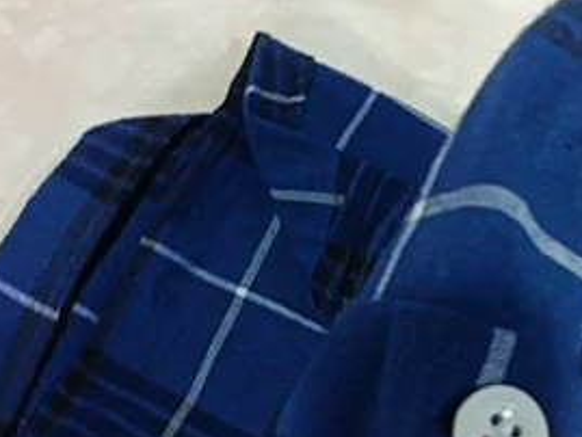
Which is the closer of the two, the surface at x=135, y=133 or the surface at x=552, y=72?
Closer: the surface at x=552, y=72
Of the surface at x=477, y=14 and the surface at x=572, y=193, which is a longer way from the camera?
The surface at x=477, y=14 is further.
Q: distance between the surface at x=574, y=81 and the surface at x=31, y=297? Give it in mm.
Around 199 mm.
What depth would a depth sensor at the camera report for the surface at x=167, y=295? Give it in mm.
I'd estimate 253 mm.
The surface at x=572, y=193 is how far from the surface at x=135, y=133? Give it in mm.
Roughly 202 mm in a straight line.
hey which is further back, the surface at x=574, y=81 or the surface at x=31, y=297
The farther one is the surface at x=31, y=297.
